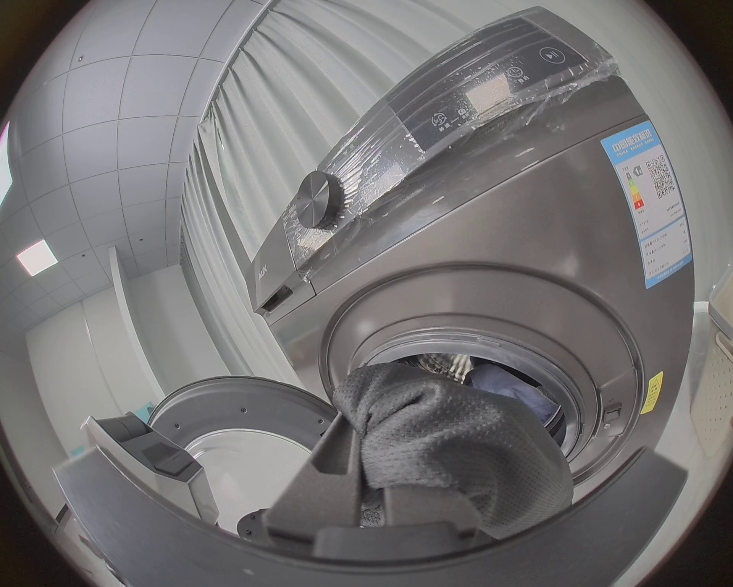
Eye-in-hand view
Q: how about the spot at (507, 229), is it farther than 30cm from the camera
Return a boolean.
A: False
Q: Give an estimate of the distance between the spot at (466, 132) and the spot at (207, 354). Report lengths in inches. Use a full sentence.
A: The distance from the spot at (466, 132) to the spot at (207, 354) is 156in.
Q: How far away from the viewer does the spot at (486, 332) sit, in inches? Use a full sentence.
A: The estimated depth of the spot at (486, 332) from the camera is 6in.
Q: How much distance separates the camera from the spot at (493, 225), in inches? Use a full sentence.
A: From the lens, the spot at (493, 225) is about 5in away.
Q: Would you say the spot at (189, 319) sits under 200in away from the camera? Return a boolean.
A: True
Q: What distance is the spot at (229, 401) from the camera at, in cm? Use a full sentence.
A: The range from the camera to the spot at (229, 401) is 25cm.
